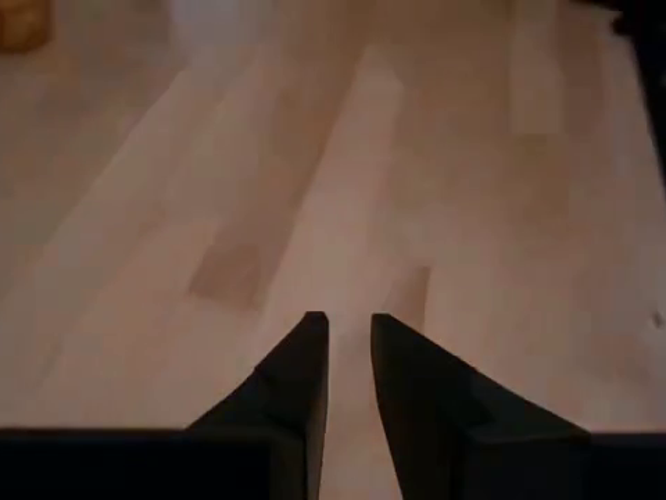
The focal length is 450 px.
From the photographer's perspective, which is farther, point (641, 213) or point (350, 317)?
point (641, 213)

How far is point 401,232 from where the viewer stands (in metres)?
0.289

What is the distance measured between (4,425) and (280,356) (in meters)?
0.184

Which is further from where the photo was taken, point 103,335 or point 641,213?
point 641,213

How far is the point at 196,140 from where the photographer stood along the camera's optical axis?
30.7cm

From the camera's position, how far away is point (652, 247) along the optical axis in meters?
0.316

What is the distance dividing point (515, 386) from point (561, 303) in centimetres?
6.7

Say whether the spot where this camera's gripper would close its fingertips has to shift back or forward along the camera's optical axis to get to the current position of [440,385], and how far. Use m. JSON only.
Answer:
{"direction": "back", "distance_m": 0.040}

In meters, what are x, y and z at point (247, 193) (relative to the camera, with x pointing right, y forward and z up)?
(-0.055, 0.287, 0.036)

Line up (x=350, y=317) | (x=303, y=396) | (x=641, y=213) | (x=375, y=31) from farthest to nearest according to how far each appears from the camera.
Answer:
(x=375, y=31), (x=641, y=213), (x=350, y=317), (x=303, y=396)

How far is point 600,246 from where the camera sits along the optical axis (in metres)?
0.309

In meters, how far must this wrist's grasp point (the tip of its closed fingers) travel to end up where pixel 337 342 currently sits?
0.134

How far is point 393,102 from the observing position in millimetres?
363

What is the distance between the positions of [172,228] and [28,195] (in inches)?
3.58

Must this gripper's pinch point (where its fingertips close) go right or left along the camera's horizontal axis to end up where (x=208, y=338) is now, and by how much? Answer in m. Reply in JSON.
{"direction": "left", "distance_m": 0.068}

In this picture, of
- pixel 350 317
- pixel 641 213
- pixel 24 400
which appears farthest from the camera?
pixel 641 213

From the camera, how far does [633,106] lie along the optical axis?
410 millimetres

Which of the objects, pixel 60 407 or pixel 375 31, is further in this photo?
pixel 375 31

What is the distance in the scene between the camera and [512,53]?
0.430 m

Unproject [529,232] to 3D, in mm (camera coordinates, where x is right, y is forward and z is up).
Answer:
(130, 306, 11)

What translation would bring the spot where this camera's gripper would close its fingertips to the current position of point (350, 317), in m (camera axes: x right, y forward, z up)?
(0.006, 0.140, -0.017)

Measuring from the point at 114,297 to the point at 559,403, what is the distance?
0.795 ft

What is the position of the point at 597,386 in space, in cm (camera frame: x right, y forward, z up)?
(14.3, 25.0, -7.4)

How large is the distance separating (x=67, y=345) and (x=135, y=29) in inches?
11.13

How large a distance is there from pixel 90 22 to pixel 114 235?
227 mm

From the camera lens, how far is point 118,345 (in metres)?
0.219

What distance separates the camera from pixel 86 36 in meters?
0.353
